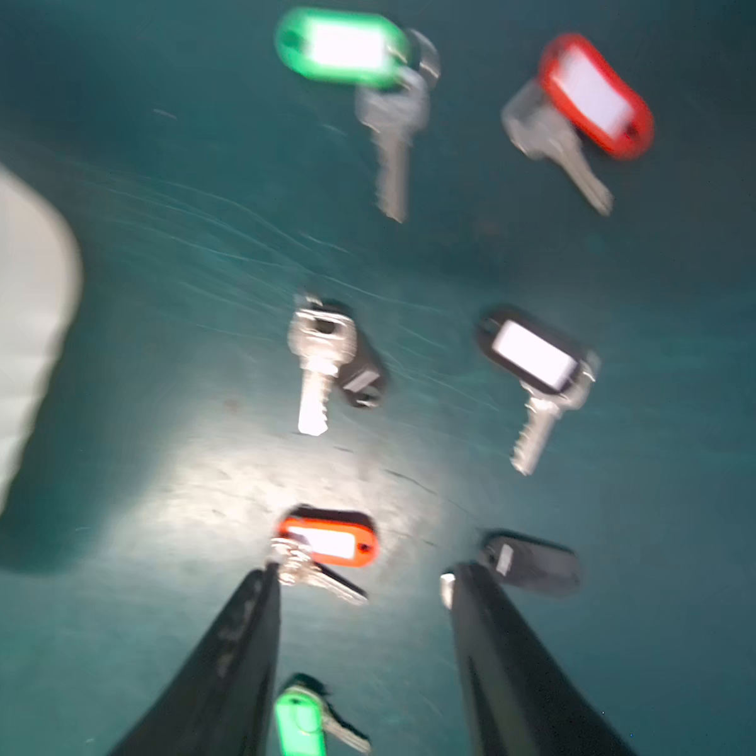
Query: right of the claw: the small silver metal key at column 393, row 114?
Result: Yes
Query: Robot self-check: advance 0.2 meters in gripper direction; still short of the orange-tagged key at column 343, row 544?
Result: No
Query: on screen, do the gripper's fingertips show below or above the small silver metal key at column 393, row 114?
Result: Below
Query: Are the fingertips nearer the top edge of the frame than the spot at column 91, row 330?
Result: No
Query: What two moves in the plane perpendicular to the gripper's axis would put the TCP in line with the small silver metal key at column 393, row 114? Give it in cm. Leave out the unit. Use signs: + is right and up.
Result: (1.4, 9.7)
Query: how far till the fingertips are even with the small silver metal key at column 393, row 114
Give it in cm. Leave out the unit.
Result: 13.4
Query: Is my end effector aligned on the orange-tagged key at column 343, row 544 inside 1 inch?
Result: No
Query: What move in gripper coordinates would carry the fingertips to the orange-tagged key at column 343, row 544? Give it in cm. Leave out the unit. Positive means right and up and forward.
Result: (-0.7, -7.0, 8.1)
